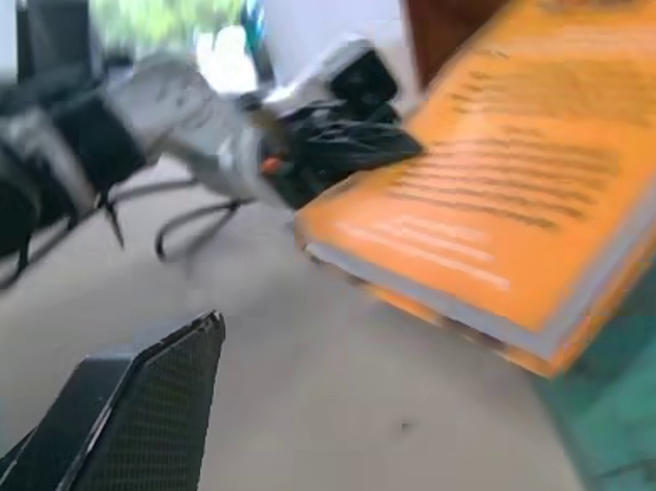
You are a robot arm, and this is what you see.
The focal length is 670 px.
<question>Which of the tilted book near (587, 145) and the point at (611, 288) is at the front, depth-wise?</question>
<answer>Going with the point at (611, 288).</answer>
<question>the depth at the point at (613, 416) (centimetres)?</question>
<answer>Approximately 26.8cm.</answer>
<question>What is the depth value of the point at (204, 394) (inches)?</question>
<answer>That's 3.8in.</answer>
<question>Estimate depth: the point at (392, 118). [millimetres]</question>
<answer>About 419mm.</answer>
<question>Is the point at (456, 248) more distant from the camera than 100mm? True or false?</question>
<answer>True</answer>
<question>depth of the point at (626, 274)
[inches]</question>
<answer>Approximately 9.5in.</answer>
